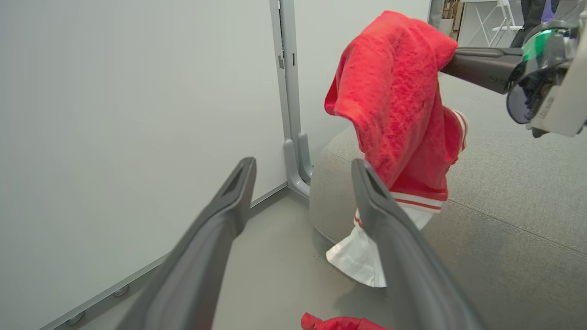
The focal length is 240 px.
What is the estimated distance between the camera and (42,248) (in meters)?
0.417

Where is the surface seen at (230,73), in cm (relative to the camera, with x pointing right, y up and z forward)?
(-14.9, 21.6, 57.2)

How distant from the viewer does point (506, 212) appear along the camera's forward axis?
330 millimetres

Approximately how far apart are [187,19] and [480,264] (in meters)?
0.667

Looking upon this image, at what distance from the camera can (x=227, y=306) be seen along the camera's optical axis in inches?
21.35

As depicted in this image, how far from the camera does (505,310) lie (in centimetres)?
32.4

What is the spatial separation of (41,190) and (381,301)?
2.261ft

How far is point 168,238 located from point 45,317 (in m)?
0.274

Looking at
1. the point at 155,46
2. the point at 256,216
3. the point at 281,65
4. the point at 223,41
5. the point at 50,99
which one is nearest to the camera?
the point at 50,99

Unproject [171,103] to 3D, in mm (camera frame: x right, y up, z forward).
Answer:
(-255, 128, 504)

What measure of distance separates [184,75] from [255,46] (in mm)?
192

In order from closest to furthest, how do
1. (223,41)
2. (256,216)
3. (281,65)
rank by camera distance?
(223,41), (281,65), (256,216)

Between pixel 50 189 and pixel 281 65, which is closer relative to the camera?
pixel 50 189

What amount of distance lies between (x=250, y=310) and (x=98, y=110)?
1.662 feet

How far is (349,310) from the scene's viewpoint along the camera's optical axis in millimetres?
506

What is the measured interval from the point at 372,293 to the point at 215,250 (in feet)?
1.860

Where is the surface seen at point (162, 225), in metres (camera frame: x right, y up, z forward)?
(-0.316, -0.146, 0.577)

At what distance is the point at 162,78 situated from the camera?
47.8cm

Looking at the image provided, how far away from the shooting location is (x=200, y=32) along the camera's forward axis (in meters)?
0.499

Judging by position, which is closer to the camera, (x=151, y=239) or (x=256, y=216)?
(x=151, y=239)

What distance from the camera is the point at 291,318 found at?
0.507 metres

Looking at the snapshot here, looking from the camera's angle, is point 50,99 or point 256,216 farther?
point 256,216

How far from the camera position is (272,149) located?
74.7 cm
